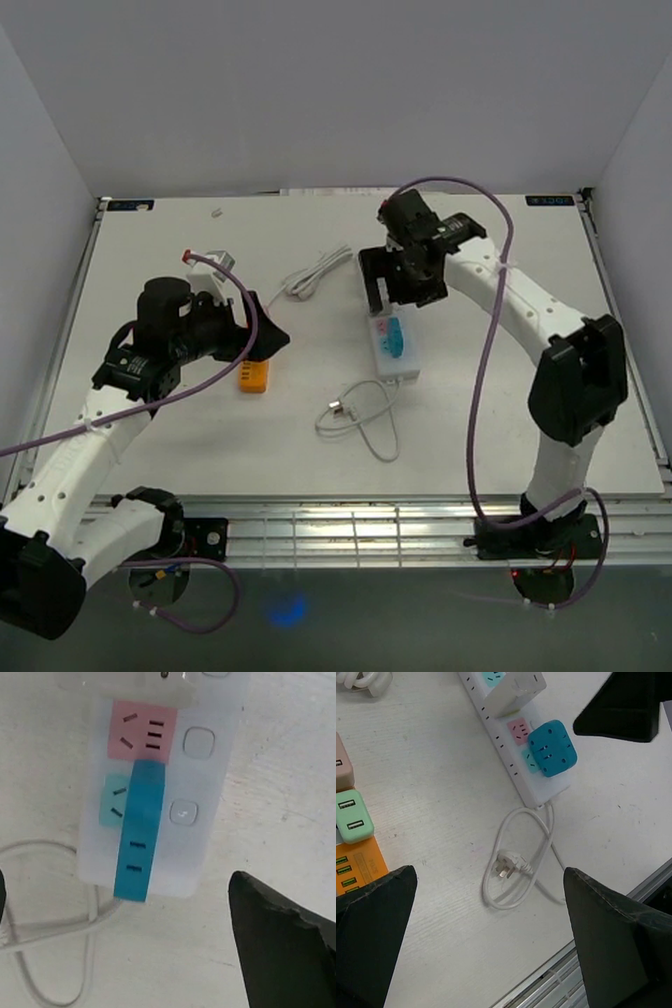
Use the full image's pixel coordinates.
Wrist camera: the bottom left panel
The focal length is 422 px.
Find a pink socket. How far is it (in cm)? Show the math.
Location: (138, 733)
Endpoints: (109, 728), (172, 737)
Apparent size = √((172 - 109)² + (737 - 728)²) = 64 px
Real size ≈ 3.4 cm
Depth = focal length · real size / apparent size = 422 · 3.4 / 64 = 22.4 cm
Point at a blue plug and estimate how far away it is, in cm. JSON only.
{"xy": [138, 827], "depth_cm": 18.9}
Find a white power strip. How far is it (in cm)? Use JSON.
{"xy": [225, 699], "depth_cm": 21.4}
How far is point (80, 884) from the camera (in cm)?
31.0
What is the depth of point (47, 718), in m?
0.257
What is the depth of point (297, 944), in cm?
9.0
